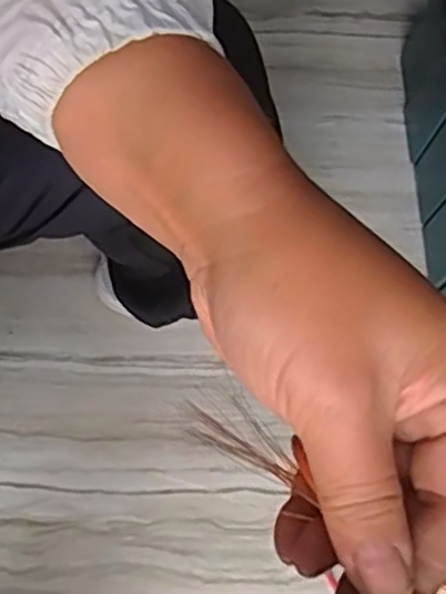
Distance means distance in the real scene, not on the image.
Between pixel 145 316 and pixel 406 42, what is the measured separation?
501mm

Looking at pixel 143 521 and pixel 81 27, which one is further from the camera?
pixel 143 521

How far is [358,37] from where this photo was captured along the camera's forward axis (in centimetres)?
91.2

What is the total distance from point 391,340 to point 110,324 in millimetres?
588

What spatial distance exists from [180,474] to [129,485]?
0.05 meters

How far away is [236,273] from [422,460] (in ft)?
0.25

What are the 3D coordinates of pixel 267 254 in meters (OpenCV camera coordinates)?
(0.012, -0.012, 0.204)

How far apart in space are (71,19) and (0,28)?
0.085 ft

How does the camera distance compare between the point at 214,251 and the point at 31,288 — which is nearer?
the point at 214,251

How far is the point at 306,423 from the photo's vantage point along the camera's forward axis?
0.20m

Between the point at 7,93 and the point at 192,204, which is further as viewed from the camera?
the point at 7,93

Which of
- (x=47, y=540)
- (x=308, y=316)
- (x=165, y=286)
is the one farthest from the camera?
(x=47, y=540)

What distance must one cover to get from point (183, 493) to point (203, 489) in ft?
0.07

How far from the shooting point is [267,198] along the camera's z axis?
212mm

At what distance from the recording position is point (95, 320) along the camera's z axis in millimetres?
767

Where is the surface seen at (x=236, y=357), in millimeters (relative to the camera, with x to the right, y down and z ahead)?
(4, 17, 210)

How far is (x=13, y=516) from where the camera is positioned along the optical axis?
2.339 feet

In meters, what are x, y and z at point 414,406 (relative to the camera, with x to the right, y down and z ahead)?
(0.054, 0.030, 0.213)

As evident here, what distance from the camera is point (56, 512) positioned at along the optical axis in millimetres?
717

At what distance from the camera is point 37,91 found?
9.99 inches

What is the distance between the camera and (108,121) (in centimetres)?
24.1

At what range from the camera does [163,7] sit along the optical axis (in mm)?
244

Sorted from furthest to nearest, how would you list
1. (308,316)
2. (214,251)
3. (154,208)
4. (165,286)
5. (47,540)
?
1. (47,540)
2. (165,286)
3. (154,208)
4. (214,251)
5. (308,316)
